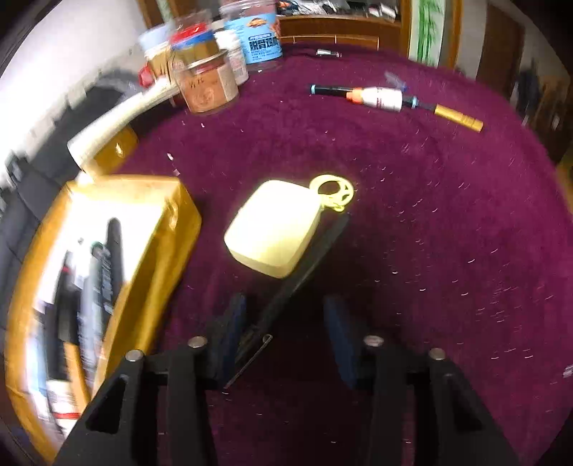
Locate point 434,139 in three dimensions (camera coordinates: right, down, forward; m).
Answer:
(0.169, -0.115, 0.187)

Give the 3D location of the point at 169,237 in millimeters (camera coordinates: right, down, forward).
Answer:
(-73, -2, 127)

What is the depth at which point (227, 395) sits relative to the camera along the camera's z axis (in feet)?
0.338

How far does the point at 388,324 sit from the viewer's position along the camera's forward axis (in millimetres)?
113

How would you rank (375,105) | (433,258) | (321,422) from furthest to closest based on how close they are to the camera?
(375,105)
(433,258)
(321,422)

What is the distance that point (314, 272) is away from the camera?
13.5cm

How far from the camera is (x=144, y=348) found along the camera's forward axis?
10.4 cm

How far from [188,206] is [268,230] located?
61 millimetres

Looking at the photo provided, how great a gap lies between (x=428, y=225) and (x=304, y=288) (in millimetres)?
104

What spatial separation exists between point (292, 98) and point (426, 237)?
0.239m

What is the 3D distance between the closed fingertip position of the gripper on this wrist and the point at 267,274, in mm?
20

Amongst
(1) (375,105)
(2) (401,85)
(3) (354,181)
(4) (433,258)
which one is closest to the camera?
(4) (433,258)

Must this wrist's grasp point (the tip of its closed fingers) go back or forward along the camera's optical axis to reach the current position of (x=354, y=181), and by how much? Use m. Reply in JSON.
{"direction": "forward", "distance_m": 0.037}

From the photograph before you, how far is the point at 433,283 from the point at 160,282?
0.176 m

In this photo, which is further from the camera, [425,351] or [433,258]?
[433,258]

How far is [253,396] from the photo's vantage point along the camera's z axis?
0.335 ft

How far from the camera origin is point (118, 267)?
0.476 ft

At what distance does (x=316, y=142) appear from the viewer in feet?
0.642

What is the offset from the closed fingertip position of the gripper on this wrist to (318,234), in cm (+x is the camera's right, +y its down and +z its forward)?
(2.1, -4.1, 1.6)

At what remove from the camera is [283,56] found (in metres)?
0.364

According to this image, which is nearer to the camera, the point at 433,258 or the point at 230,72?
the point at 433,258

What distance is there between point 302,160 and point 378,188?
0.070 m

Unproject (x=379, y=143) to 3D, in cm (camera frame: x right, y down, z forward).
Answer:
(9.3, -9.5, 18.7)

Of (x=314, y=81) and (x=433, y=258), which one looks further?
(x=314, y=81)

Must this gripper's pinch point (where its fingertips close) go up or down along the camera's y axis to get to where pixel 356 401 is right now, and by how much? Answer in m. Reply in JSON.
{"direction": "down", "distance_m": 0.053}

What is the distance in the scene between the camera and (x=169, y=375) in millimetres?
56

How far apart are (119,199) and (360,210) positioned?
0.716ft
